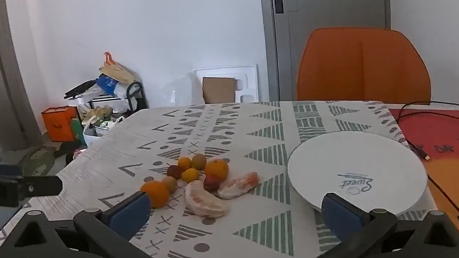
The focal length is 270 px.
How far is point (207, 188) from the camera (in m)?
0.41
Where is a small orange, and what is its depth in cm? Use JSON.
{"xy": [158, 191], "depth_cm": 38.3}
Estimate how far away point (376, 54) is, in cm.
80.2
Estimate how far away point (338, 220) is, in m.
0.11
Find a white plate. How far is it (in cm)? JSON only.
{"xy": [371, 170], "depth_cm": 37.9}
